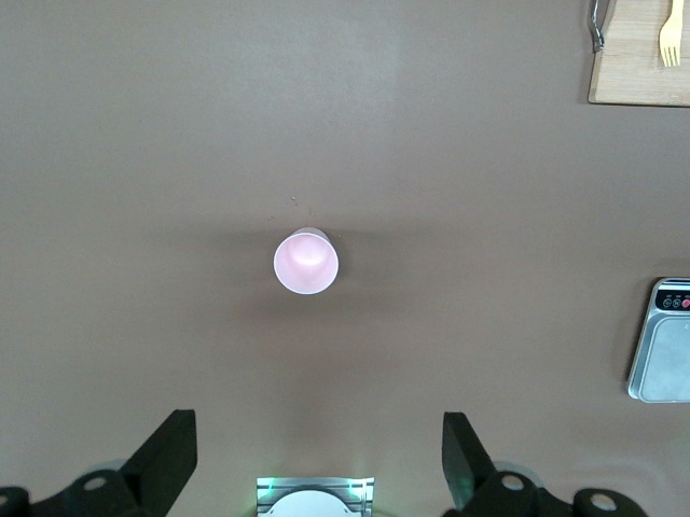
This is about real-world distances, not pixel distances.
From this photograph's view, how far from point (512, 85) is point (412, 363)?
411 millimetres

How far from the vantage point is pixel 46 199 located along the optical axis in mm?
539

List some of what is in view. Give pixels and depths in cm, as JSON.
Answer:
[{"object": "small pale pink plastic tumbler", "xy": [307, 262], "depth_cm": 55.6}]

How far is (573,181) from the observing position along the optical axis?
56.7cm

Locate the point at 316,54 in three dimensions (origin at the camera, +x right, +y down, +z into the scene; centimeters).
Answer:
(-3.9, -25.3, 50.4)

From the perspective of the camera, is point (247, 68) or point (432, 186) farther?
point (432, 186)

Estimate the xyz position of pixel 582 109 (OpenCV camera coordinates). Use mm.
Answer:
(305, -200, 539)

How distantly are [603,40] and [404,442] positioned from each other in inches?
25.06

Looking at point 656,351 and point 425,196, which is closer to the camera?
point 425,196

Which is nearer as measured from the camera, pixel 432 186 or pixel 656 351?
pixel 432 186

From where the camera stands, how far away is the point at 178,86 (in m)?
0.506

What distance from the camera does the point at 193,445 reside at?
0.149m

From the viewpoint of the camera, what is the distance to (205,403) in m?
0.643

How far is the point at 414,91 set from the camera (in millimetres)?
522

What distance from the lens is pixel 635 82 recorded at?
531 millimetres

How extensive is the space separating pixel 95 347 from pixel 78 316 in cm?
5.2

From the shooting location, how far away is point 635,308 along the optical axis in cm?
63.0

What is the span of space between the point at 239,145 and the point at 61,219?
0.845 ft
